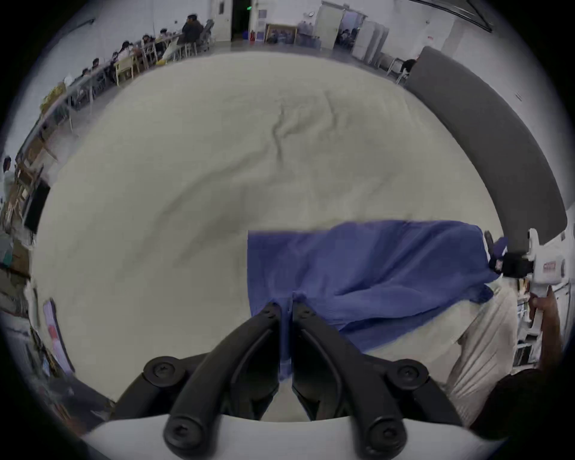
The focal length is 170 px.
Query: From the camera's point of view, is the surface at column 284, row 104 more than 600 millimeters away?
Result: nope
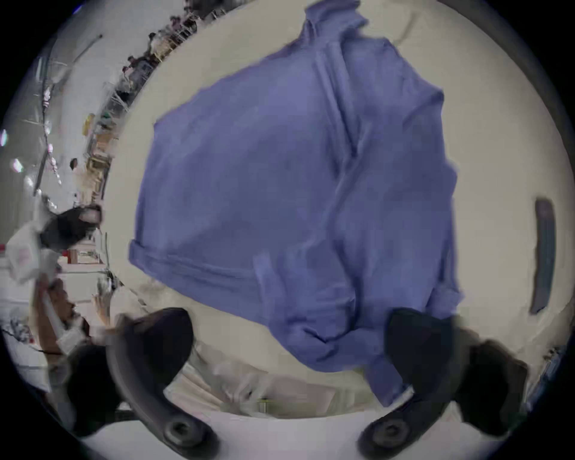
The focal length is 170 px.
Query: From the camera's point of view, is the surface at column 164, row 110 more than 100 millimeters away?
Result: yep
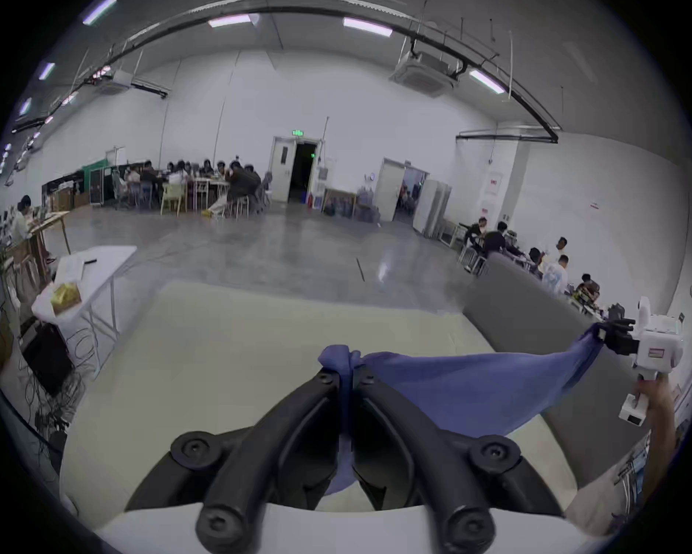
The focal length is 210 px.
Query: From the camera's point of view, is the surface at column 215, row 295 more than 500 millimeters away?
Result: yep
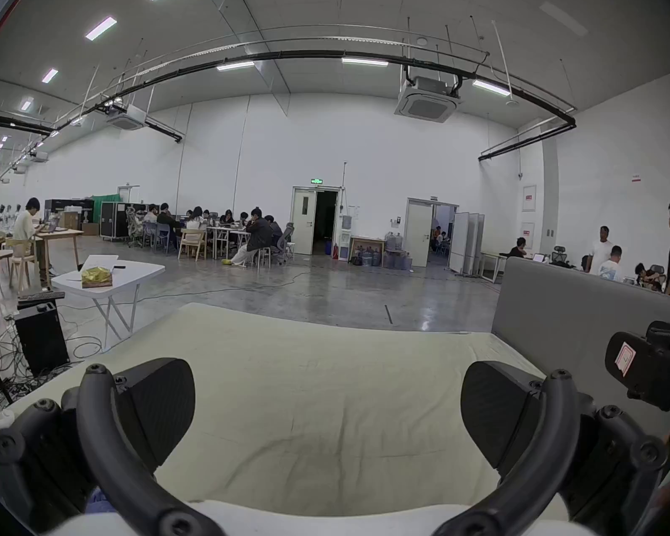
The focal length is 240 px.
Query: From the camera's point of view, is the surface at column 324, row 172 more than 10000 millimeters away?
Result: nope
